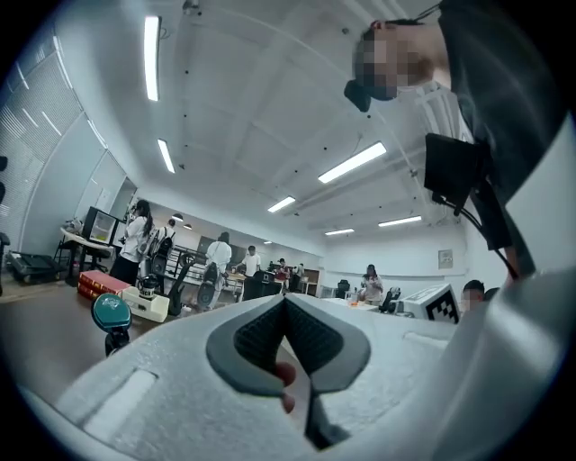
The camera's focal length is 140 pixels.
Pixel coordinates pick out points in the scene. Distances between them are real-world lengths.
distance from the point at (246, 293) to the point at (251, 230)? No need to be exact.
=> Roughly 359 centimeters.
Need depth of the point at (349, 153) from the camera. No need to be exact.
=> I'd estimate 254 centimeters.
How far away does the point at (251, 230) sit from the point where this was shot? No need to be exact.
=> Looks like 508 centimeters.
